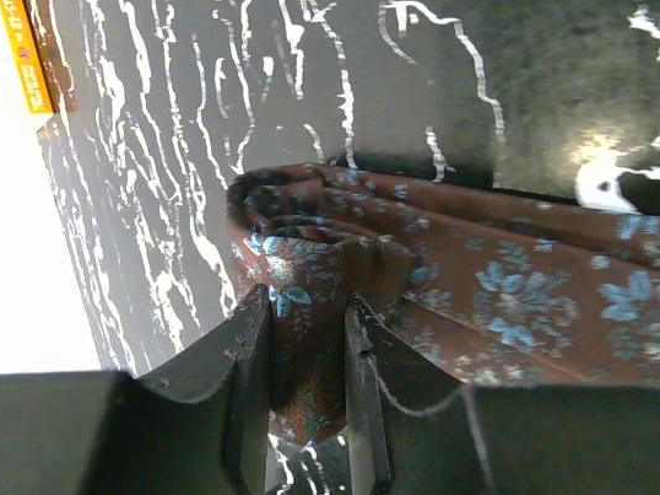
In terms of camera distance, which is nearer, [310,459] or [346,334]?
[346,334]

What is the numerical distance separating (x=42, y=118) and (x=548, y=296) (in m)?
0.488

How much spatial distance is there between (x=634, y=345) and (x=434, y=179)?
72mm

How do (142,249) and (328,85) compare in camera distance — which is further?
(142,249)

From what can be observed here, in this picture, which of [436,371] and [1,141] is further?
[1,141]

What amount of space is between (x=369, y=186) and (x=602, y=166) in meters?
0.073

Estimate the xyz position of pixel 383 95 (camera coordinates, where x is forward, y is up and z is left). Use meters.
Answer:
(0.162, 0.052, -0.018)

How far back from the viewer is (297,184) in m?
0.170

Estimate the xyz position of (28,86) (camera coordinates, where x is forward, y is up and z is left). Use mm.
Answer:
(416, 144, 271)

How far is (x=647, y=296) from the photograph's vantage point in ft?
0.370

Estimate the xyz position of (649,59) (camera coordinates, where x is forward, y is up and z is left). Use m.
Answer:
(0.107, 0.042, -0.072)

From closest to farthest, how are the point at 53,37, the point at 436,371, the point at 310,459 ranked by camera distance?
1. the point at 436,371
2. the point at 310,459
3. the point at 53,37

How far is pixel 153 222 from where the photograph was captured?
0.327 metres

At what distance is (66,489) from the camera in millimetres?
29

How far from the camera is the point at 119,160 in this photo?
345 millimetres

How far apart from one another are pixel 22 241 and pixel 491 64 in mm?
564

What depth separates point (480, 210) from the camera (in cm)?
14.3

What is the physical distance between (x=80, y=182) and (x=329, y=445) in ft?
1.088

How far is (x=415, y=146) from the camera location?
6.22 inches

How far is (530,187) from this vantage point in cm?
13.4

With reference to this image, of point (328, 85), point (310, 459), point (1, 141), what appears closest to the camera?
point (328, 85)

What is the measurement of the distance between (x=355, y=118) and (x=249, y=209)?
0.054 metres

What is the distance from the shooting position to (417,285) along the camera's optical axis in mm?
157
